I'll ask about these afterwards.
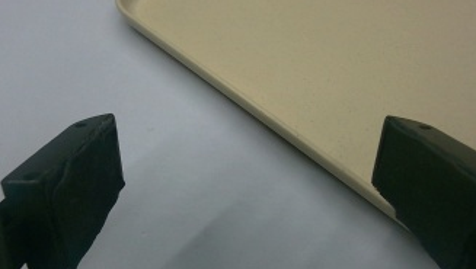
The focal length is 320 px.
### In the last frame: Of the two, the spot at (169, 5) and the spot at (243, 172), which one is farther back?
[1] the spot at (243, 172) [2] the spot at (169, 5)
2

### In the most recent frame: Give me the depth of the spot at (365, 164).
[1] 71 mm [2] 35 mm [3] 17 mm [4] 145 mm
4

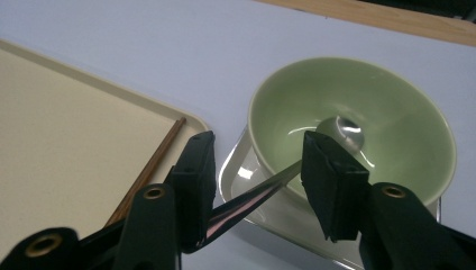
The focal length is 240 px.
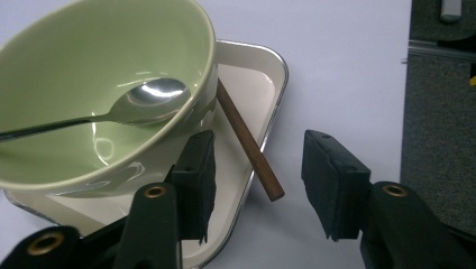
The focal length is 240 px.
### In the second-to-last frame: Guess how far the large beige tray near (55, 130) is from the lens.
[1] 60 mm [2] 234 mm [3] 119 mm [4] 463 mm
2

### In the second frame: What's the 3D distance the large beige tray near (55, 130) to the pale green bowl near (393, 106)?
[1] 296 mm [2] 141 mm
1

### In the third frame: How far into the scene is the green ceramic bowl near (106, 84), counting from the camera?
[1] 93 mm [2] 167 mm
2

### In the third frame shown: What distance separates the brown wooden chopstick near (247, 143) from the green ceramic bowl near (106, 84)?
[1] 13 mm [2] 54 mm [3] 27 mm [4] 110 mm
4

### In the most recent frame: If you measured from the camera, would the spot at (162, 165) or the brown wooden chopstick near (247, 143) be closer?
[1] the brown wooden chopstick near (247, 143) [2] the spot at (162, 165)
2

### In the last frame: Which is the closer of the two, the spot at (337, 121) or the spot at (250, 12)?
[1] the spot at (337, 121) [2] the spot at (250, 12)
1

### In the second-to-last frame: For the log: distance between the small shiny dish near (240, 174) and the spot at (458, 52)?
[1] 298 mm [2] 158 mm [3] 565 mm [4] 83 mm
1

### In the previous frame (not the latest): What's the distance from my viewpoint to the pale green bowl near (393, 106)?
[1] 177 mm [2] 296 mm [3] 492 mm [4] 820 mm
1

